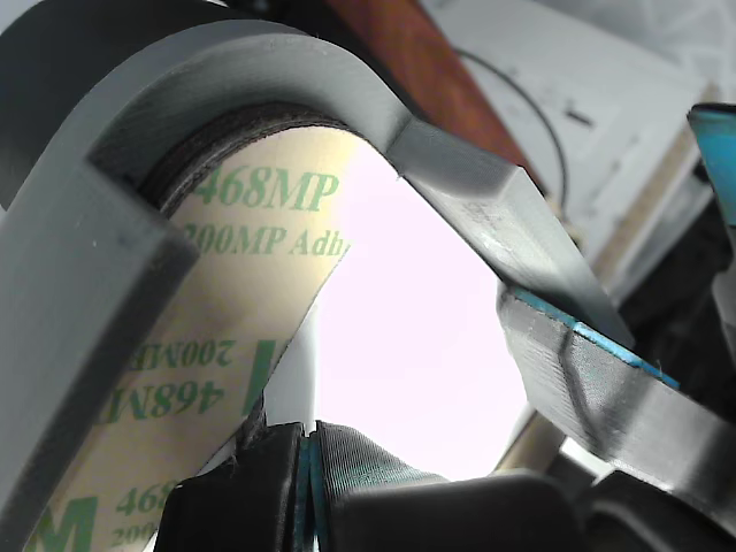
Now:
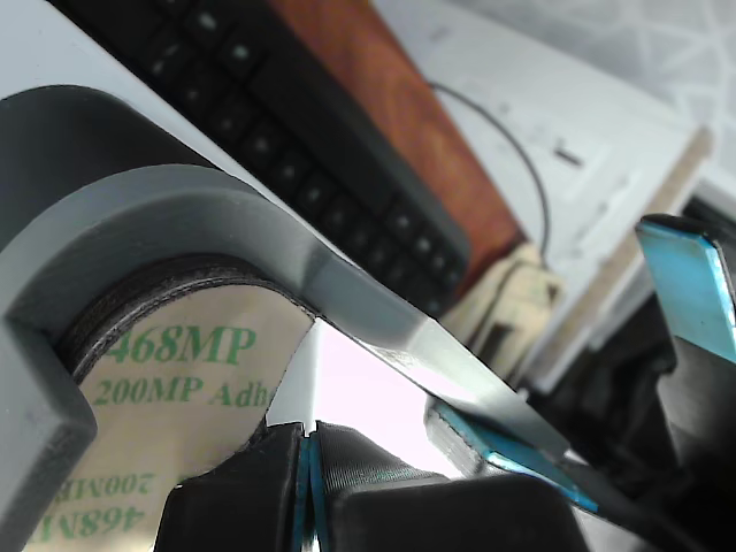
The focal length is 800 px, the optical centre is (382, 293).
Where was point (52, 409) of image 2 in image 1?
[152, 226]
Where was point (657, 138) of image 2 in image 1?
[666, 97]
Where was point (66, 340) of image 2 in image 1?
[149, 185]
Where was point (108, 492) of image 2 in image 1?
[185, 362]
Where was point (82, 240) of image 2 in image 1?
[170, 78]
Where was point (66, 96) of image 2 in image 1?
out of view
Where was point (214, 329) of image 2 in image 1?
[303, 174]
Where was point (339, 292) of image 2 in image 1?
[422, 151]
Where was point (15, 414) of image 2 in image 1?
[101, 244]
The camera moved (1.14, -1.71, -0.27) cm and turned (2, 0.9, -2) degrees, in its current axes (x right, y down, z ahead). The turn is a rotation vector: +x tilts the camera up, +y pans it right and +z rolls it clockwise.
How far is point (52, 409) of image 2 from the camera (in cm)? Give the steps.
Match in image 1: (152, 226)
Lens distortion: too large to triangulate
Estimated depth: about 7.7 cm
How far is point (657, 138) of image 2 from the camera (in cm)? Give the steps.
Match in image 1: (666, 97)
Lens distortion: too large to triangulate
Estimated depth: about 189.3 cm
